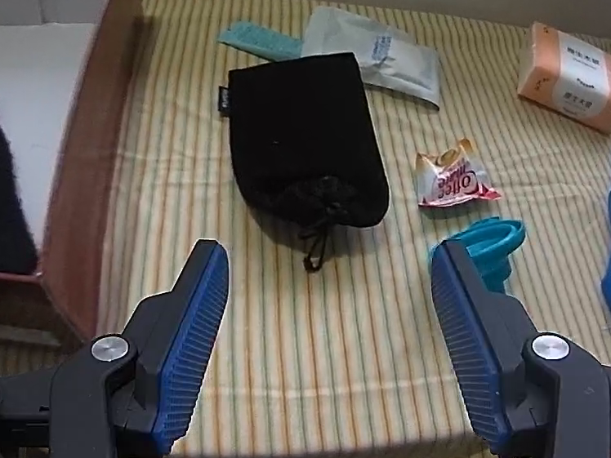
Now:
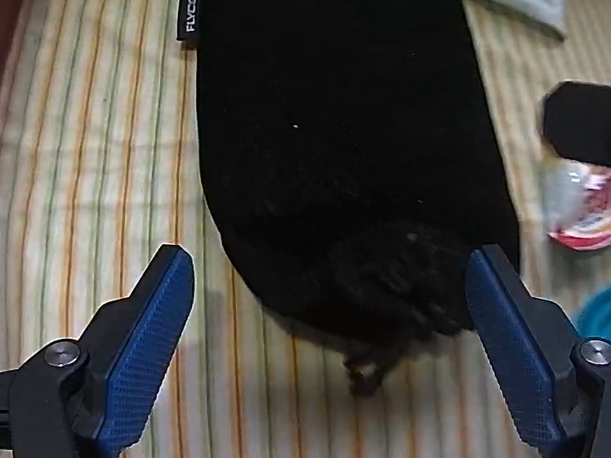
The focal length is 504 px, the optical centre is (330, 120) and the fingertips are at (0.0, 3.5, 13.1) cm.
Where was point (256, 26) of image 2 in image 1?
[259, 103]
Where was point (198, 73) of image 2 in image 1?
[230, 128]
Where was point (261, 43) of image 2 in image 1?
[262, 110]
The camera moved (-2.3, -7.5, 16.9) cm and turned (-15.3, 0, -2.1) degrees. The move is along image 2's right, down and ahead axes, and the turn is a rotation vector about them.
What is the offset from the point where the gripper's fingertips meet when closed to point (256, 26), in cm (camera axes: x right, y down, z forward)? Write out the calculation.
In image 1: (259, 103)
Lens distortion: small
With the camera's turn undone = (259, 103) rotated by (15.3, 0, 2.1) degrees = (259, -39)
Shift in y = -39 − 26 = -65 px
Pixels from centre = -39 − 120 = -159 px
Depth = (focal length × move down − pixels from centre × move ahead) ÷ shift = (504 × (-7.5) − (-159) × 16.9) ÷ (-65) = (-3780 − (-2687.1)) ÷ (-65) = -1092.9 ÷ (-65) = 16.8 cm
Right of the camera = (x − centre x) × depth ÷ focal length = (256 − 330) × 16.8 ÷ 504 = -2.5 cm
Down from the camera = (y − centre y) × depth ÷ focal length = (26 − 120) × 16.8 ÷ 504 = -3.1 cm
Offset = (right, down, depth) − fingertips = (-2.5, -3.1, 16.8) − (0.0, 3.5, 13.1) = (-2.5, -6.6, 3.7) cm
Would the fingertips close on that exact spot? no
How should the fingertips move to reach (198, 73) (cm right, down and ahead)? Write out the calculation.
In image 1: (230, 128)
Lens distortion: small
With the camera's turn undone = (230, 128) rotated by (15.3, 0, 2.1) degrees = (229, -13)
Shift in y = -13 − 73 = -86 px
Pixels from centre = -13 − 120 = -133 px
Depth = (focal length × move down − pixels from centre × move ahead) ÷ shift = (504 × (-7.5) − (-133) × 16.9) ÷ (-86) = (-3780 − (-2247.7)) ÷ (-86) = -1532.3 ÷ (-86) = 17.8 cm
Right of the camera = (x − centre x) × depth ÷ focal length = (198 − 330) × 17.8 ÷ 504 = -4.7 cm
Down from the camera = (y − centre y) × depth ÷ focal length = (73 − 120) × 17.8 ÷ 504 = -1.7 cm
Offset = (right, down, depth) − fingertips = (-4.7, -1.7, 17.8) − (0.0, 3.5, 13.1) = (-4.7, -5.2, 4.7) cm
Would the fingertips close on that exact spot? no
